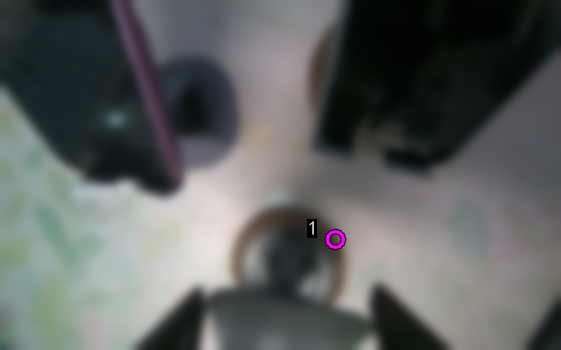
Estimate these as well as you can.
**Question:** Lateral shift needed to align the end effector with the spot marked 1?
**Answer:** 41 millimeters to the right

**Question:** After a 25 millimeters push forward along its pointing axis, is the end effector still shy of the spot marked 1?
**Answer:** yes

